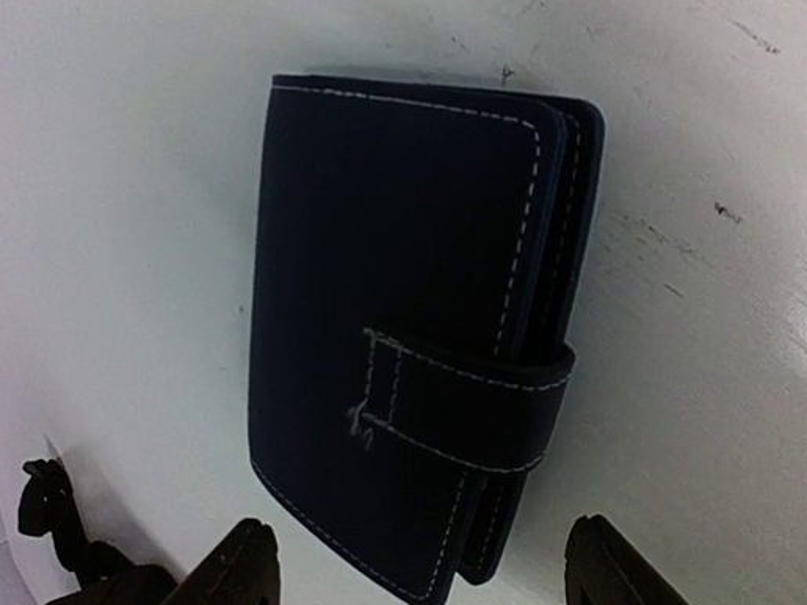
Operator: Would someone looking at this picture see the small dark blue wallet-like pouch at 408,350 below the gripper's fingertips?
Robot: no
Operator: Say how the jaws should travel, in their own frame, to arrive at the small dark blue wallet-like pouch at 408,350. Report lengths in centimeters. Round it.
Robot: 1 cm to the left, 3 cm up, 2 cm forward
